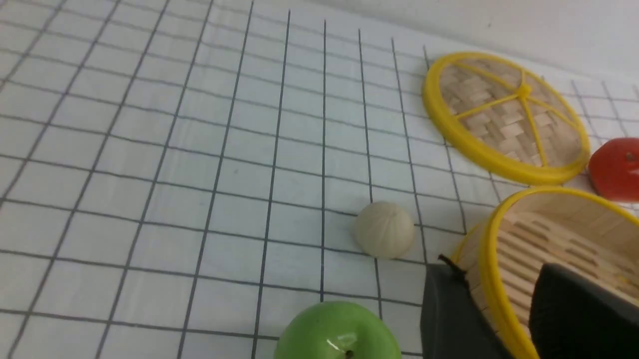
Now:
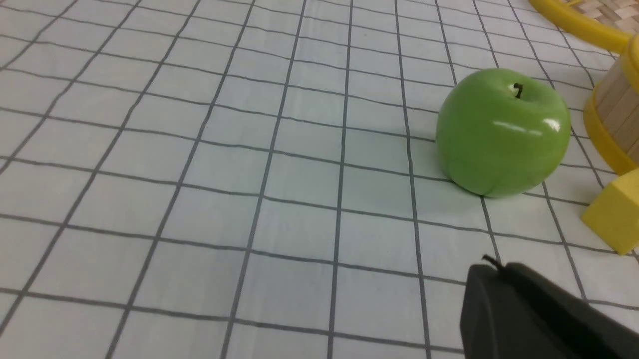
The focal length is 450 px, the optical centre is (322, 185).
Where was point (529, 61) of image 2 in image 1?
[407, 195]
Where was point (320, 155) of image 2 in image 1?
out of view
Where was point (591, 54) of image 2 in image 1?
[471, 180]
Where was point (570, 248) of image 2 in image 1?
out of view
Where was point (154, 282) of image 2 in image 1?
out of view
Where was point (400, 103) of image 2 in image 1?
[258, 284]
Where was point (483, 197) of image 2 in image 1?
out of view
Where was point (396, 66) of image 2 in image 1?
[264, 222]
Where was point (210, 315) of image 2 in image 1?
out of view
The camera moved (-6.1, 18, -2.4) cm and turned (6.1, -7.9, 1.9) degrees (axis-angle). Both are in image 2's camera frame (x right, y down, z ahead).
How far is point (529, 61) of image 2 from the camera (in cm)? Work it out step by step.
In image 1: (407, 195)
Lens distortion: small
Corrected for the turn = (407, 195) rotated by (-6.1, 7.9, -1.9) degrees = (476, 241)
Disparity in y = 241 - 61 = 180 px
Pixels from centre = 241 - 185 = 56 px
Depth = (focal length * move down - pixels from centre * move ahead) / disparity = (450 * 18 - 56 * (-2.4)) / 180 = (8100 - (-134.4)) / 180 = 8234.4 / 180 = 45.7 cm
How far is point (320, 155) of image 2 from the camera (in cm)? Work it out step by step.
In image 1: out of view, so can't triangulate
Depth by eye ≈ 30.6 cm
